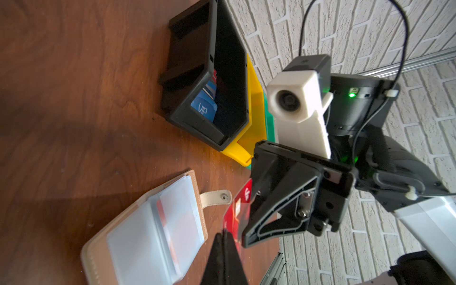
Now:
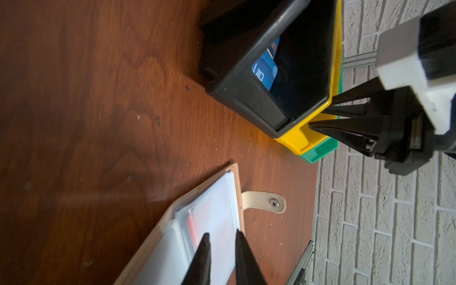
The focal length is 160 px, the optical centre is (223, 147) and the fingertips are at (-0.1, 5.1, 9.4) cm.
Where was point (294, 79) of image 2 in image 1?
[229, 112]
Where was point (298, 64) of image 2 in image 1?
[230, 102]
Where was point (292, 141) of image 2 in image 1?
[235, 154]
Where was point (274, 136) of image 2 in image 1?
[219, 149]
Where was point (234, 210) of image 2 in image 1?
[193, 204]
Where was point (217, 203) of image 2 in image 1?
[179, 197]
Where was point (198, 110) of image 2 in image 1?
[162, 132]
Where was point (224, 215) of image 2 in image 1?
[185, 206]
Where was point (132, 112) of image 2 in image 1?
[119, 133]
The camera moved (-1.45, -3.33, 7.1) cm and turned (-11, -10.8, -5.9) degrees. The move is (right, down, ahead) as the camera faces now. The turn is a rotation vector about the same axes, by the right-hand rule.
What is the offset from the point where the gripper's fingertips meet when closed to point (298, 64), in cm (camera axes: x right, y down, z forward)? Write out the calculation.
Same point in image 1: (230, 102)
Lens distortion: small, but non-square pixels can throw off triangulation
Depth ≈ 18.2 cm
Right of the camera ≈ 8.6 cm
Down from the camera ≈ -8.9 cm
From the fingertips = (right, down, depth) - fingertips = (8.6, -8.9, 18.2) - (-0.1, 5.1, 9.4) = (8.7, -14.0, 8.8) cm
Between the fingers? no
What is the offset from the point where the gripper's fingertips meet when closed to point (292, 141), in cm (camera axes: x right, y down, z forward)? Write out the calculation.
Same point in image 1: (235, 154)
Lens distortion: small
With the camera's turn undone = (235, 154) rotated by (11, 10.8, 5.9) degrees = (267, 126)
Parallax in x = 267 - 292 = -25 px
Pixels from centre = 267 - 223 = 44 px
Depth = (focal length * move right - pixels from centre * move ahead) / parallax = (160 * (-1.45) - 44 * 7.1) / (-25) = (-232 - 312.4) / (-25) = -544.4 / (-25) = 21.8 cm
Right of the camera = (x - centre x) * depth / focal length = (292 - 223) * 21.8 / 160 = 9.4 cm
Down from the camera = (y - centre y) * depth / focal length = (141 - 147) * 21.8 / 160 = -0.8 cm
From the fingertips = (right, down, depth) - fingertips = (9.4, -0.8, 21.8) - (-0.1, 5.1, 9.4) = (9.5, -5.9, 12.4) cm
Between the fingers? no
